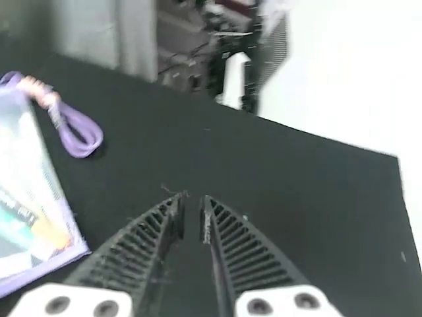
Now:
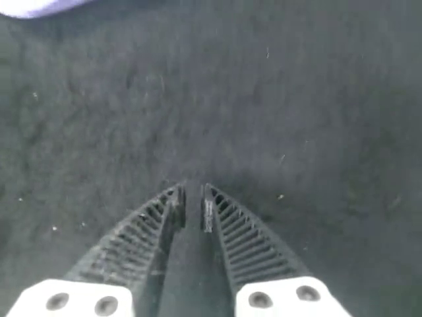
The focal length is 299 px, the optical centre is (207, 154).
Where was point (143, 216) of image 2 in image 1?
on the gripper
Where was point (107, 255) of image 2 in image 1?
on the gripper
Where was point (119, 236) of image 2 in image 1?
on the gripper
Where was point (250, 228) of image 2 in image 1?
on the gripper
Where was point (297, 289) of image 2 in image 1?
on the gripper
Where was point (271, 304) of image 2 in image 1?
on the gripper
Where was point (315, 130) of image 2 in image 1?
out of view
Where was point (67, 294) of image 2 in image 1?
on the gripper
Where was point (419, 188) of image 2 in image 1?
out of view
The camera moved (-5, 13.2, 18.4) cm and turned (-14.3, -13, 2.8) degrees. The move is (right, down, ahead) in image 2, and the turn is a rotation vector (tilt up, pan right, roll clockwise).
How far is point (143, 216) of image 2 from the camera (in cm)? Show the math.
In image 1: it moves with the camera, so can't triangulate
Depth ≈ 11.0 cm
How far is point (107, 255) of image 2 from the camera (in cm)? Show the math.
In image 1: it moves with the camera, so can't triangulate
Depth ≈ 9.1 cm
